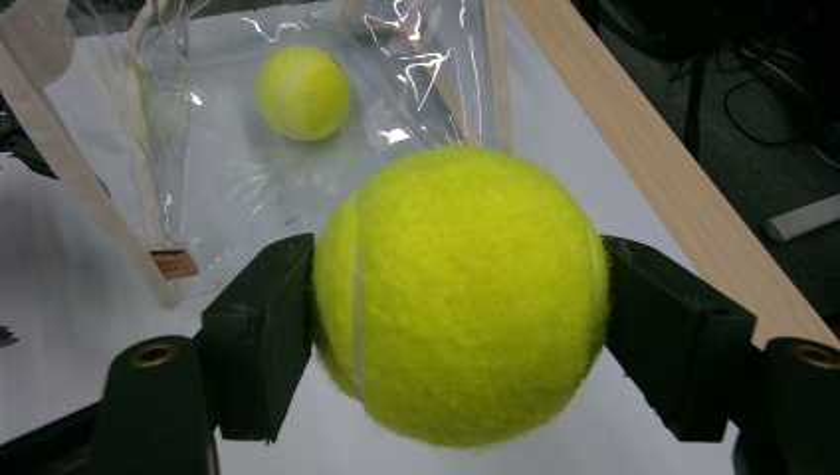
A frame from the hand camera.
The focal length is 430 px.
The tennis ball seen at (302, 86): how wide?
2.5in
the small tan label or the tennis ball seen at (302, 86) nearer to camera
the small tan label
